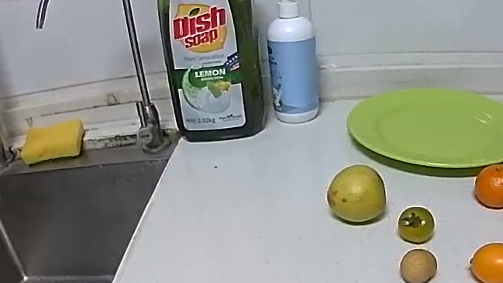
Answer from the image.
- Camera stays still; the yellow-green pear moves. Right or left to be horizontally centred?
A) right
B) left
- B)
- With respect to the green plate at column 439, row 129, is the dish soap bottle at column 216, row 42 on the right or the left as seen in the photo?
A) right
B) left
- B)
- To reach the white pump bottle at column 294, row 65, which vertical direction in the picture must the yellow-green pear travel?
A) up
B) down
- A)
- quick one: does the yellow sponge move right or left to get to the white pump bottle at column 294, row 65?
A) left
B) right
- B)
- Does the green plate at column 439, row 129 need to move down or up in the image so that it reaches the white pump bottle at column 294, row 65?
A) up
B) down
- A)
- Determine whether the dish soap bottle at column 216, row 42 is down or up from the yellow-green pear in the image.
A) down
B) up
- B)
